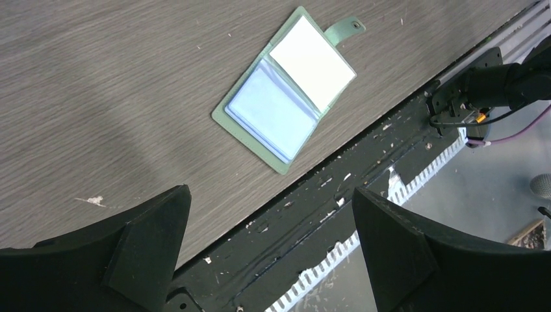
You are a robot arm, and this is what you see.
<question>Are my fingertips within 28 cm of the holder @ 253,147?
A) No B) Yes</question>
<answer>B</answer>
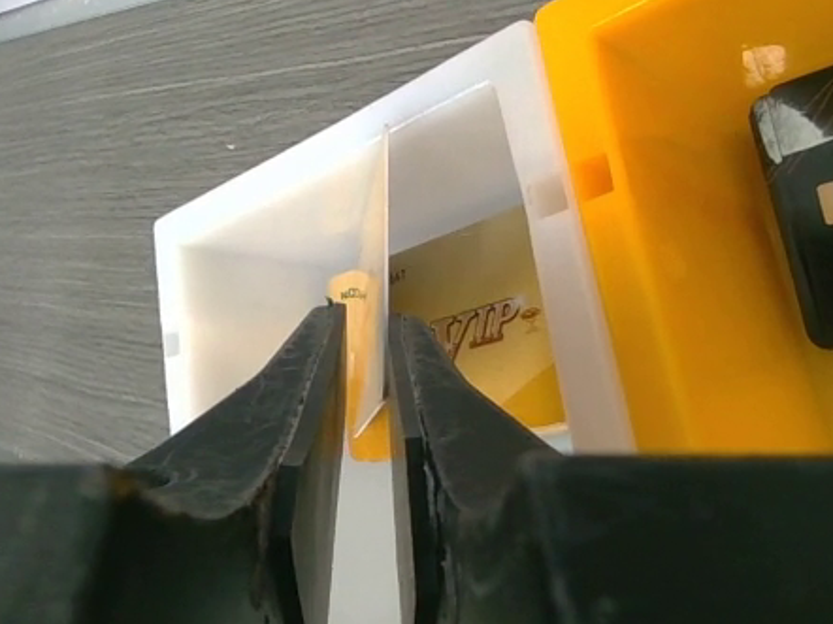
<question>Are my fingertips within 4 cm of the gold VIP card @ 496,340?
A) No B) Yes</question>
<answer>A</answer>
